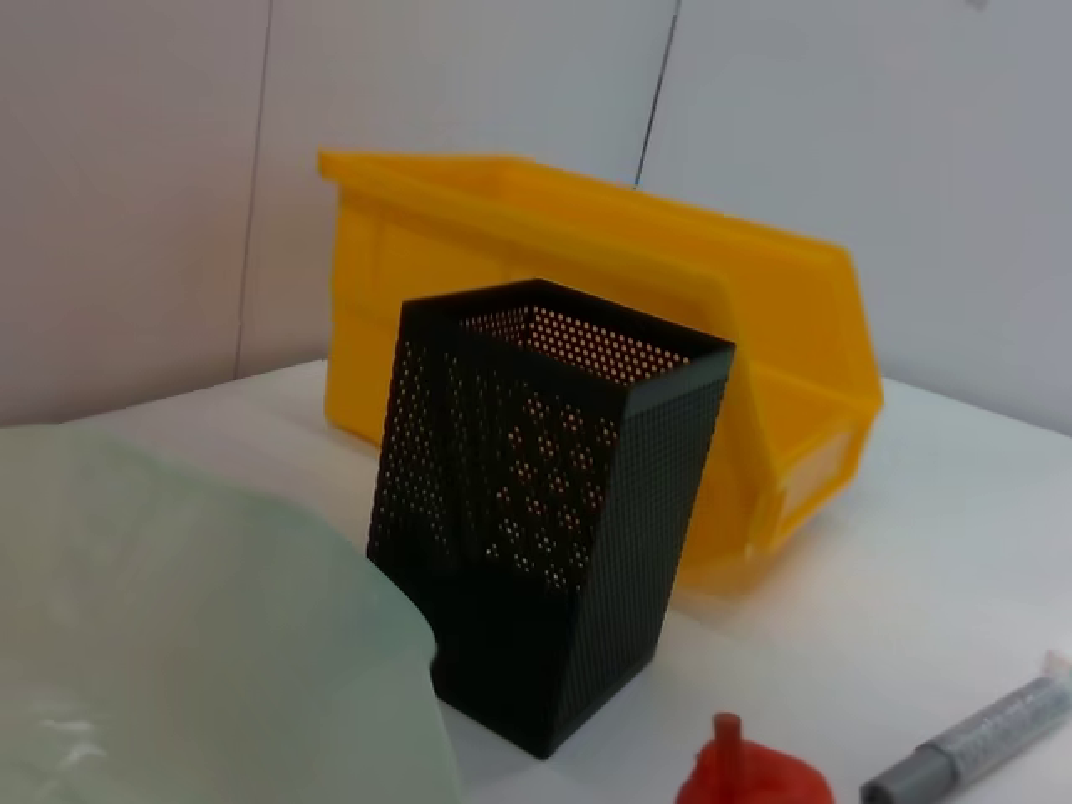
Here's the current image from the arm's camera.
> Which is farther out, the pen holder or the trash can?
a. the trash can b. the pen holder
a
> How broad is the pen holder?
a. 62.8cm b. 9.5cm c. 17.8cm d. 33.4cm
b
